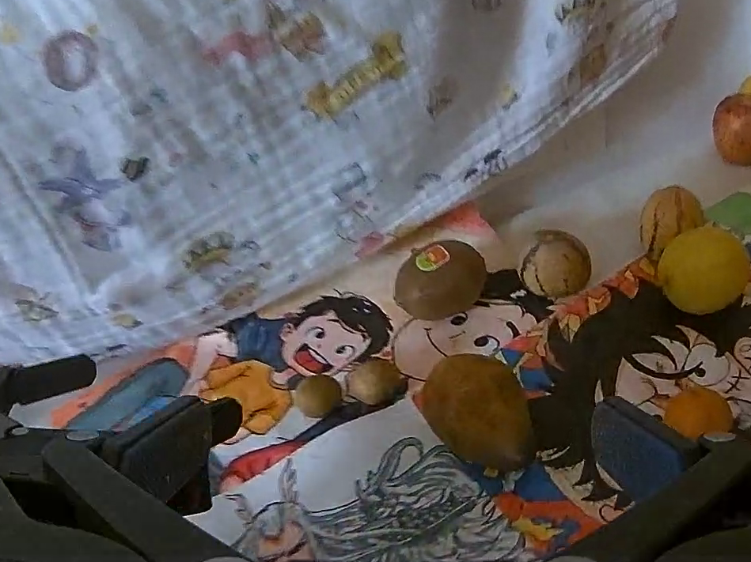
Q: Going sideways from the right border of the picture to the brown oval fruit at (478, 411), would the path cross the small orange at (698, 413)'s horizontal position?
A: yes
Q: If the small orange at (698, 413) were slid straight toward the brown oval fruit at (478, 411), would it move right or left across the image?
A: left
